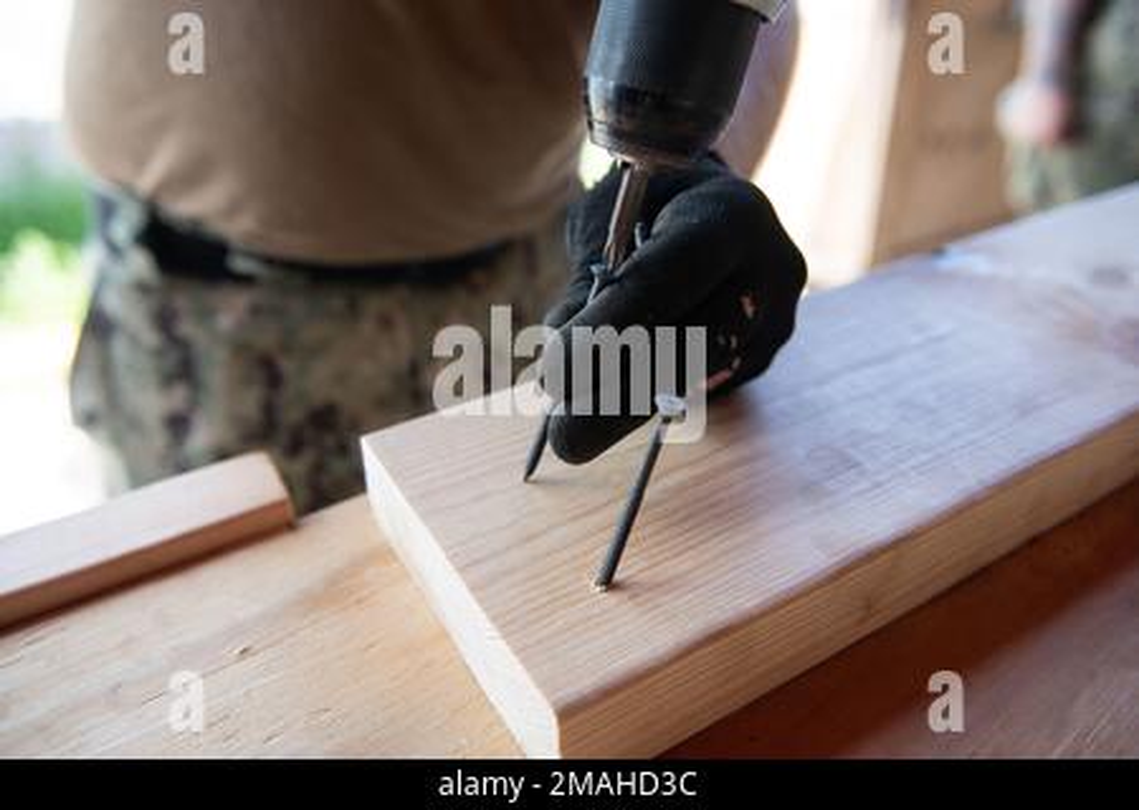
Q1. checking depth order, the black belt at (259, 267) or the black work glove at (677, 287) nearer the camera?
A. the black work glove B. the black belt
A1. A

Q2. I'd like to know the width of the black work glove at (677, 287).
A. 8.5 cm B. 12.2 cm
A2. B

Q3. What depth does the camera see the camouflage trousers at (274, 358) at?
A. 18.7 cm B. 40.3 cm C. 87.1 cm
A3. C

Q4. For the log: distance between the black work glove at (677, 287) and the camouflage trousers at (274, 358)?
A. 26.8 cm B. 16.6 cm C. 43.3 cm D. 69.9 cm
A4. C

